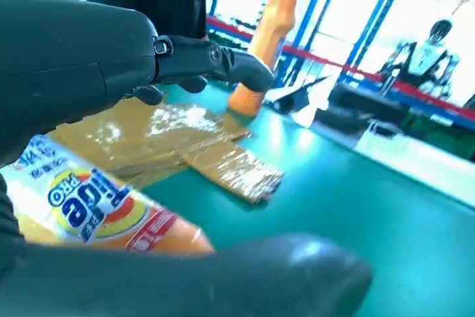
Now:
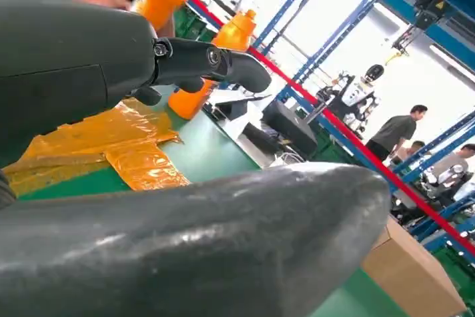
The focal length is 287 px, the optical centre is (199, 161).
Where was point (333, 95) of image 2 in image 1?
[397, 69]
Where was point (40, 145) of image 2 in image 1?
[117, 156]
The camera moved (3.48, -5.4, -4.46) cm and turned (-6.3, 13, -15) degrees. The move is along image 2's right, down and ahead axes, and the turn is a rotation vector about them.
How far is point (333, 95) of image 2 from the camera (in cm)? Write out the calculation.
Match in image 1: (397, 69)
Lens distortion: small
Corrected for the turn = (397, 69) rotated by (6.3, -13, 15) degrees = (336, 89)
Disparity in y = 89 - 95 = -6 px, too small to triangulate
Depth: about 386.4 cm
